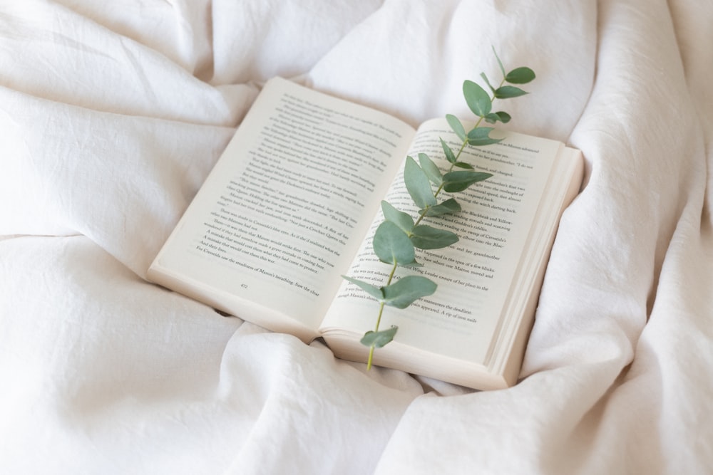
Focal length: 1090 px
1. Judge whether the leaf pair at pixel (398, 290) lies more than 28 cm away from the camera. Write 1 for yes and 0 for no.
1
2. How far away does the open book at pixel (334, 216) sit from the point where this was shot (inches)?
30.4 in
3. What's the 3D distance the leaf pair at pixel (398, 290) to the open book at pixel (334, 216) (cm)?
10.9 cm
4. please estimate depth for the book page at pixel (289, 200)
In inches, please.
30.7 in
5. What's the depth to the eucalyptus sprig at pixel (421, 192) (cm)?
73.1 cm
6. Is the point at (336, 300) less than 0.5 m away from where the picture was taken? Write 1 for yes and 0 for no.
0
